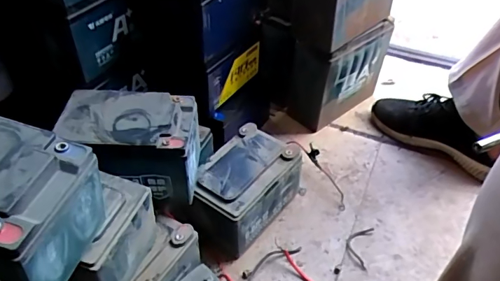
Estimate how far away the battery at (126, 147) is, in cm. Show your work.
Edge pixels: (52, 130), (199, 130)
Actual size ≈ 18.0 cm
Apparent size = 199 - 52 = 147 px
Focal length ≈ 430 px
Distance = focal length · actual size / apparent size = 430 · 18.0 / 147 = 52.7 cm
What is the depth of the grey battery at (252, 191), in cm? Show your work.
Edge pixels: (296, 145), (209, 240)
Actual size ≈ 18.1 cm
Apparent size = √((296 - 209)² + (240 - 145)²) = 129 px
Distance = focal length · actual size / apparent size = 430 · 18.1 / 129 = 60.3 cm
